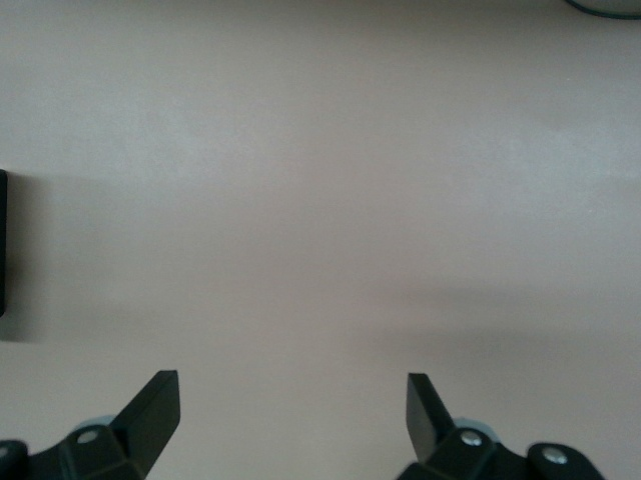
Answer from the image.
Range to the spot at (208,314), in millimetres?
585
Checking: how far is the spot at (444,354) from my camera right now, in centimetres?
59.3
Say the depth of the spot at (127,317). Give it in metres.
0.585
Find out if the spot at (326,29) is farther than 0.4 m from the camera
Yes.
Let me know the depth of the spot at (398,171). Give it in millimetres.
563
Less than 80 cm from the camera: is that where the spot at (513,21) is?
Yes.
